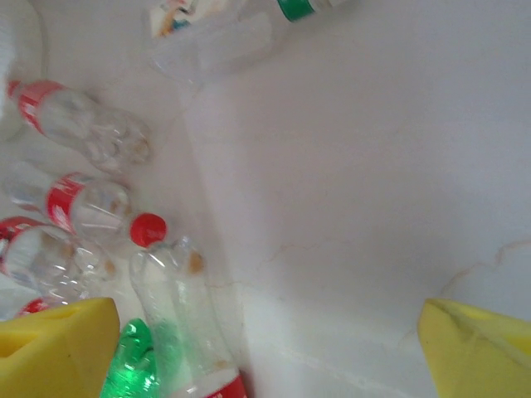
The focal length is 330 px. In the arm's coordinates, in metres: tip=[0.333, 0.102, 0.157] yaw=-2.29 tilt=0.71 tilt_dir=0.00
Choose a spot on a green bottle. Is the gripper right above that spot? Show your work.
Green bottle: at (131, 375)
Spot straight below the gripper: (373, 258)
Gap right in the image ≈ -0.185 m
Gap up in the image ≈ -0.103 m
Image right, in the arm's axes = (cos(yaw), sin(yaw)) = (cos(-2.29), sin(-2.29)) = (-0.659, -0.752)
Image up, in the arm's axes = (-sin(yaw), cos(yaw)) = (0.752, -0.659)
Move = gap right · image right + gap up · image up = -0.185 · (-0.659, -0.752) + (-0.103) · (0.752, -0.659) = (0.044, 0.207) m
Goal = tip + move = (0.333, 0.102) + (0.044, 0.207) = (0.377, 0.309) m
Length of the move = √(0.044² + 0.207²) = 0.212 m
Lined up (within 0.02 m)? 0.212 ≥ 0.02, so no
